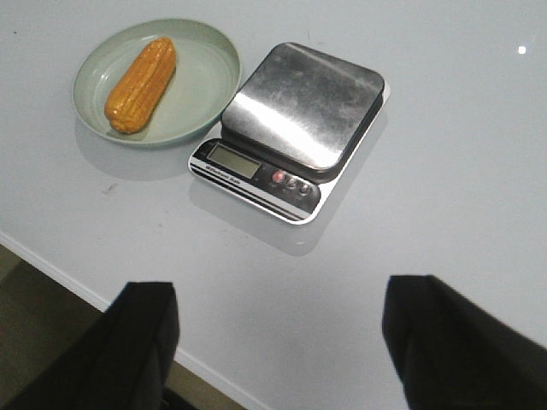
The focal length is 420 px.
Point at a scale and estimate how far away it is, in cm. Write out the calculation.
Position in the image: (293, 127)
Edge pixels: (236, 93), (348, 161)
Size in the image = sqrt((348 - 236)**2 + (161 - 93)**2) = 131 px
Physical size ~ 14.1 cm
Depth = focal length * physical size / size in the image = 420 * 14.1 / 131 = 45.2 cm
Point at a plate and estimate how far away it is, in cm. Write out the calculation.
Position in the image: (203, 83)
Edge pixels: (74, 105), (239, 60)
Size in the image = sqrt((239 - 74)**2 + (105 - 60)**2) = 171 px
Physical size ~ 19.4 cm
Depth = focal length * physical size / size in the image = 420 * 19.4 / 171 = 47.6 cm
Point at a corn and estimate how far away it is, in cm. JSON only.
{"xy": [132, 102], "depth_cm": 45.0}
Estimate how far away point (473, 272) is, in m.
0.377
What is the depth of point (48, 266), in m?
0.406
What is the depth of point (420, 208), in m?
0.411
